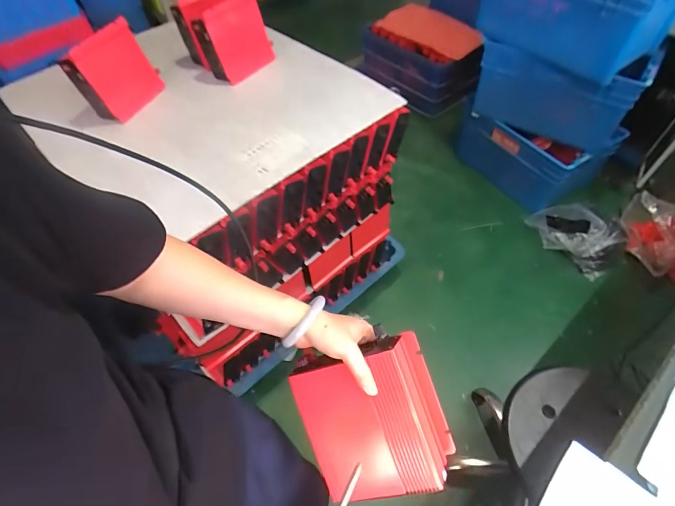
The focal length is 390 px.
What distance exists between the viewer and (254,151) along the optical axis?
0.841m

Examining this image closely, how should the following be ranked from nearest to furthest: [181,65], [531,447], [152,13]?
[531,447] → [181,65] → [152,13]

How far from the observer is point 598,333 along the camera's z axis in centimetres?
130.0

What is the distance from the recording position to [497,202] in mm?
1595

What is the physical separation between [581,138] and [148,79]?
140.4cm

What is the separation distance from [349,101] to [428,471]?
2.826 ft

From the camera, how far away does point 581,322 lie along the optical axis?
1.350m

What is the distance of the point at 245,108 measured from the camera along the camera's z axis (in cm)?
99.4

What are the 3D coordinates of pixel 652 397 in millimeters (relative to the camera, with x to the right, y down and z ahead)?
(450, 206, 557)

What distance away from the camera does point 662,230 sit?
130.8 centimetres

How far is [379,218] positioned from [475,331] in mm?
600

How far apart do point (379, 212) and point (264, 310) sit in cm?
76.0

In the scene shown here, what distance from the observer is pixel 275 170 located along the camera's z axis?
797 mm

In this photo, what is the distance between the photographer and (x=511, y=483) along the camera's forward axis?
1057mm

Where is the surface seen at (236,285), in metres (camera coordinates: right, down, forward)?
(-0.112, 0.036, 0.433)

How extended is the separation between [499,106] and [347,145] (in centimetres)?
91.8

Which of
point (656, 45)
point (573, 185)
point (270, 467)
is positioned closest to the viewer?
point (270, 467)

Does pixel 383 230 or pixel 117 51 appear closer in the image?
pixel 117 51

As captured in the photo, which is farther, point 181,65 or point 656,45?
point 656,45

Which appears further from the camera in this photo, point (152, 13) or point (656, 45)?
point (152, 13)

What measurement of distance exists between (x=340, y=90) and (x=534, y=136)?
0.901m

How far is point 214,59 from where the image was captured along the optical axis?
925 millimetres

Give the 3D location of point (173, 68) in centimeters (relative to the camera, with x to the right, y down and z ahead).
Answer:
(-43.4, -48.7, 102.8)
